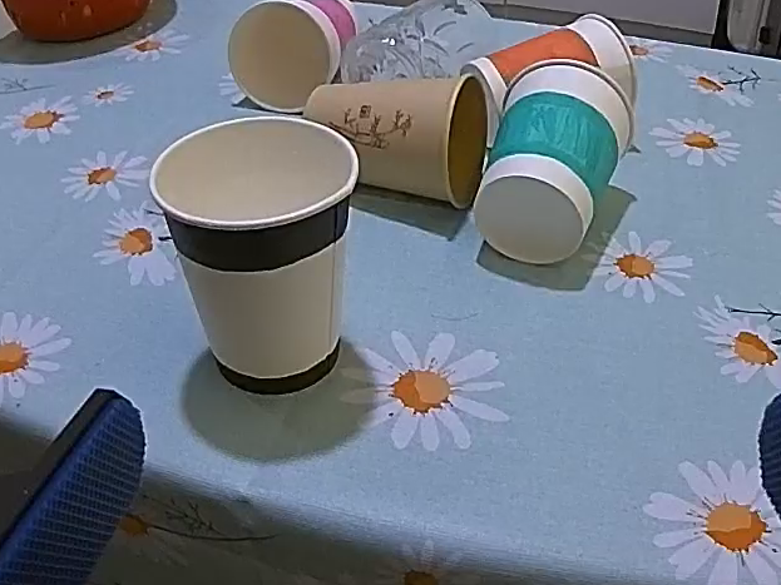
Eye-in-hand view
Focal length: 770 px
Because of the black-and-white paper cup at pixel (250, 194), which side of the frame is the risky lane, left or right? Left
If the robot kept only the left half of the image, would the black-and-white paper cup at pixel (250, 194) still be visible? Yes
